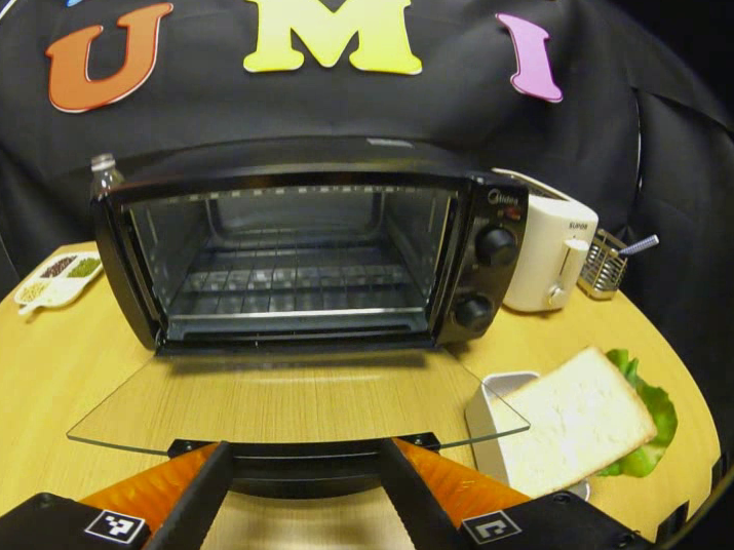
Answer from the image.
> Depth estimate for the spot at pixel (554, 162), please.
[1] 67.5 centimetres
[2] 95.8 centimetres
1
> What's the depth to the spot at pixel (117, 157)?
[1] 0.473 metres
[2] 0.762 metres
1
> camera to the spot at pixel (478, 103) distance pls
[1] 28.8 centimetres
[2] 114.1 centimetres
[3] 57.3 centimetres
3
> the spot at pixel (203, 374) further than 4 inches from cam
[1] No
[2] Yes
2
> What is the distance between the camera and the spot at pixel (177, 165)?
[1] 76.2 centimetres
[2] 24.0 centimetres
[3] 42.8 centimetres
2
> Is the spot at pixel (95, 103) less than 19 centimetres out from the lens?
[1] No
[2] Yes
1
